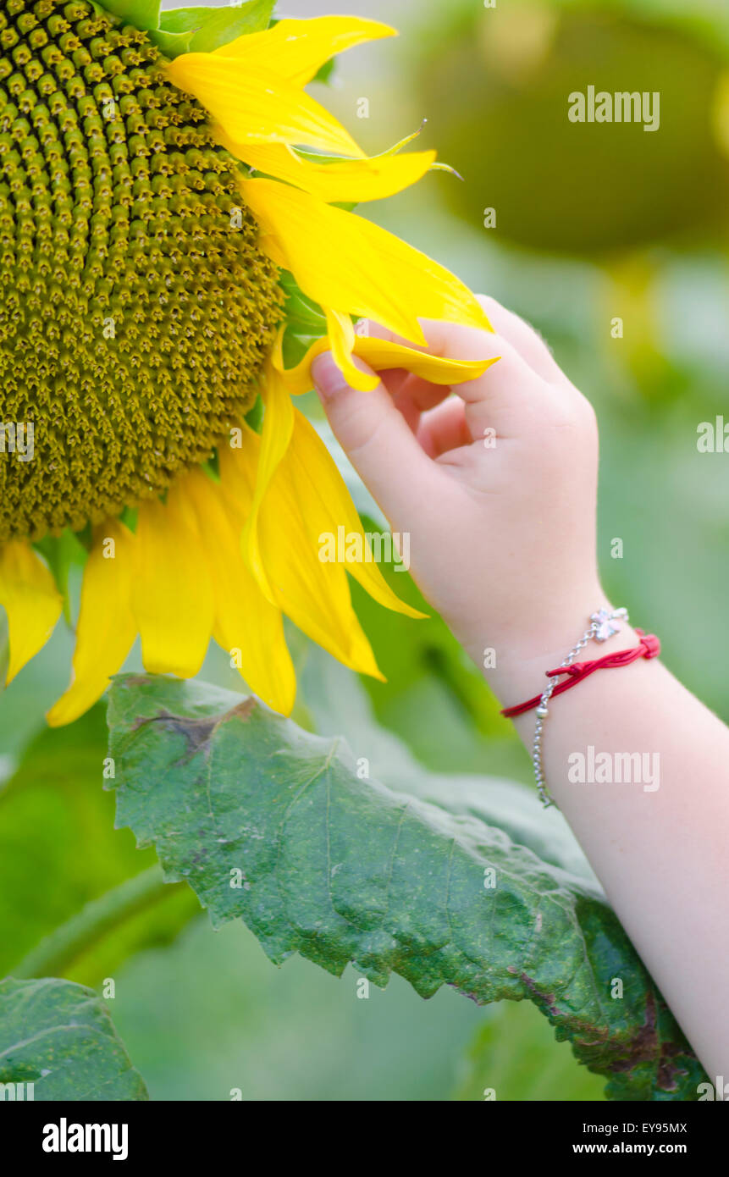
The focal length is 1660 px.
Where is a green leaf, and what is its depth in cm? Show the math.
Pixel: (382, 877)
Edge pixels: (108, 717), (698, 1065)
Apparent size = √((698 − 108)² + (1065 − 717)²) = 685 px
Real size ≈ 20.2 cm
Depth = focal length × real size / apparent size = 1660 × 20.2 / 685 = 49.0 cm
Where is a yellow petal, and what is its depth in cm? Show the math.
Pixel: (268, 461)
Edge pixels: (268, 599), (280, 334)
Apparent size = √((280 − 268)² + (599 − 334)²) = 265 px
Real size ≈ 7.8 cm
Depth = focal length × real size / apparent size = 1660 × 7.8 / 265 = 48.9 cm
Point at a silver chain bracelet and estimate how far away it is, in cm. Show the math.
Pixel: (543, 708)
Edge pixels: (538, 792), (604, 609)
Apparent size = √((604 − 538)² + (792 − 609)²) = 195 px
Real size ≈ 5.7 cm
Depth = focal length × real size / apparent size = 1660 × 5.7 / 195 = 48.5 cm
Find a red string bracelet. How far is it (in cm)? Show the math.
Pixel: (589, 667)
Edge pixels: (502, 712), (657, 638)
Apparent size = √((657 − 502)² + (712 − 638)²) = 172 px
Real size ≈ 5.0 cm
Depth = focal length × real size / apparent size = 1660 × 5.0 / 172 = 48.3 cm
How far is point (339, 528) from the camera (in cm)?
50.4
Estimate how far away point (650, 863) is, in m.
0.470
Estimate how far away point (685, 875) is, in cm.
46.6
